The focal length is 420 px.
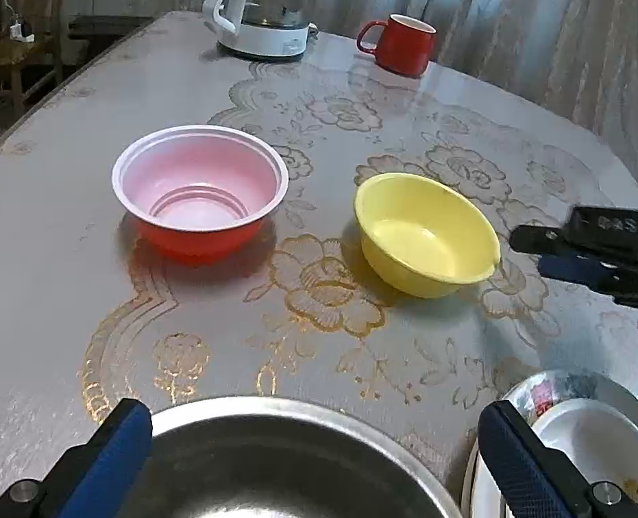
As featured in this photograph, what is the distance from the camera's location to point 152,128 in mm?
376

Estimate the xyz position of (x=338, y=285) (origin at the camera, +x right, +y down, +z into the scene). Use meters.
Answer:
(0.013, 0.018, 0.291)

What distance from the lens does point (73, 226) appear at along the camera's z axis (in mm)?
271

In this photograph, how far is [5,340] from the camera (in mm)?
198

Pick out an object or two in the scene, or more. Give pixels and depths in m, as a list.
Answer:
- flowered plate (556, 392): 0.223 m
- white kettle (263, 2): 0.493 m
- red mug (399, 43): 0.594 m
- white plate (597, 454): 0.215 m
- red bowl (199, 186): 0.313 m
- yellow bowl (424, 231): 0.349 m

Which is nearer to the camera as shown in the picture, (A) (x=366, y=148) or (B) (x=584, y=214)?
(B) (x=584, y=214)

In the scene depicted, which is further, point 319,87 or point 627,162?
point 627,162

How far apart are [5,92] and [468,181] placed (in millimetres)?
2015

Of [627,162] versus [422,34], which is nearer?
[422,34]

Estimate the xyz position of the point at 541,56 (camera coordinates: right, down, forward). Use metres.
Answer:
(0.941, -0.870, 1.456)

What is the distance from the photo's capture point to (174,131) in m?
0.29

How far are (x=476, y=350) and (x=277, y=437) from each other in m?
0.17

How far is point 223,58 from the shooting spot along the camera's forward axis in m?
0.53

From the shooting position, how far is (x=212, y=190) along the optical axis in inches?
12.45

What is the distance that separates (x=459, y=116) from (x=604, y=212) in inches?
17.05

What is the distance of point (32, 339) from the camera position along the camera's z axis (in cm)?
20.5

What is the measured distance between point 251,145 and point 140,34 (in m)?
0.44

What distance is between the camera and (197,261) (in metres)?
0.27
